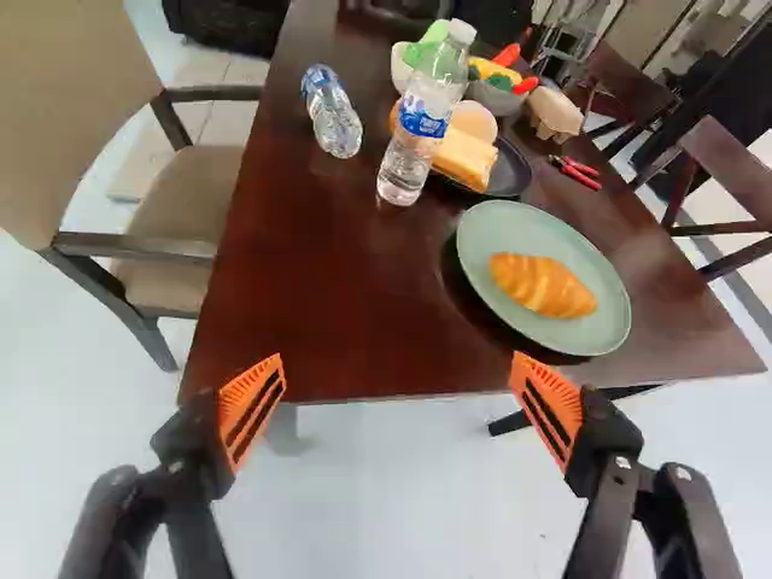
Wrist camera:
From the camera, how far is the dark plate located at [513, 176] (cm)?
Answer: 52.2 centimeters or so.
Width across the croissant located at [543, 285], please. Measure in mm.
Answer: Probably around 69 millimeters.
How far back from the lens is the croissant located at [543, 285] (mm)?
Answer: The camera is 335 millimeters from the croissant located at [543, 285].
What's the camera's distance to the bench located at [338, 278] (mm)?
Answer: Around 303 millimeters.
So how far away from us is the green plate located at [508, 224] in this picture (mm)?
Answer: Roughly 427 millimeters from the viewpoint.
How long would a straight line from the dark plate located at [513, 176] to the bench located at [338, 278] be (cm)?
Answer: Somewhere around 40.2 centimeters.
